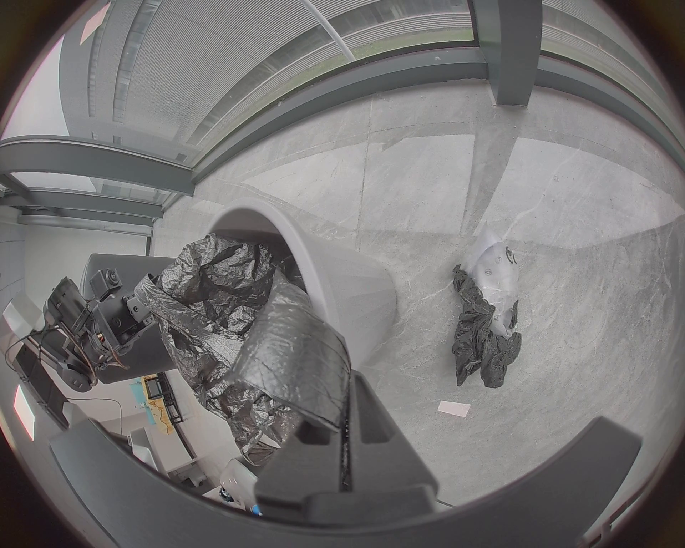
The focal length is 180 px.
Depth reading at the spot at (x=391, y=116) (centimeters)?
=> 30.8 cm
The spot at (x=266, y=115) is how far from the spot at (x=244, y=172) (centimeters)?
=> 21.8 cm
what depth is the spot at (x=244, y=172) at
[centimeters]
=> 57.6 cm
